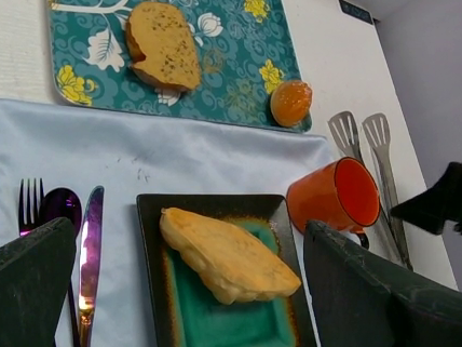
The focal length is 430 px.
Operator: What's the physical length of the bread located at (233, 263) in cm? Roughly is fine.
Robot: 13
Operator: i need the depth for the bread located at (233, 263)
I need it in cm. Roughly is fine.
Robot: 41
